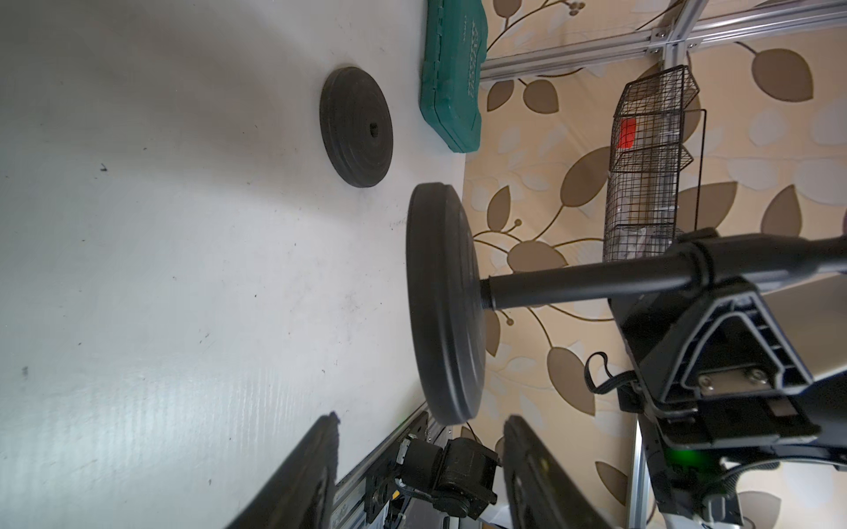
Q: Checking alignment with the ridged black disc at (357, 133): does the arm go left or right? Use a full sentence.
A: To grasp the ridged black disc at (357, 133), the jaws have to slide left.
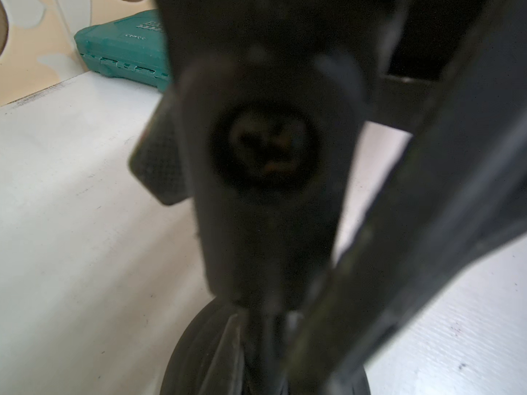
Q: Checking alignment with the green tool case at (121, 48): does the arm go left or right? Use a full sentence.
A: To grasp the green tool case at (121, 48), the jaws have to slide left.
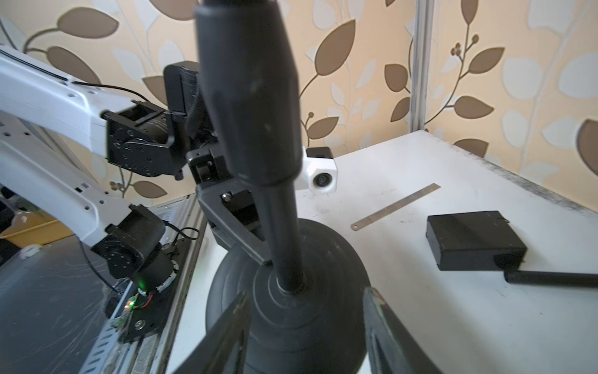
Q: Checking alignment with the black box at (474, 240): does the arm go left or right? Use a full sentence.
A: To grasp the black box at (474, 240), the jaws have to slide right.
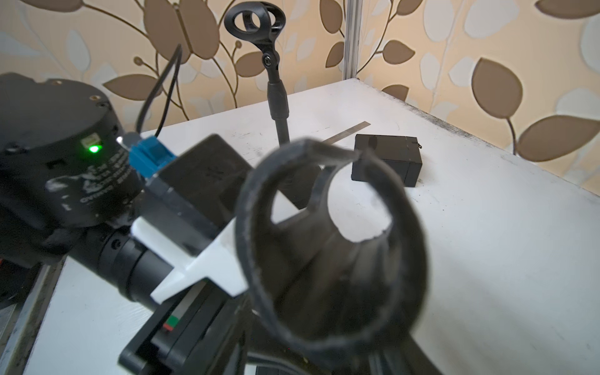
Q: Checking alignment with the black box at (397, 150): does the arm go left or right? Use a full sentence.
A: To grasp the black box at (397, 150), the jaws have to slide right.
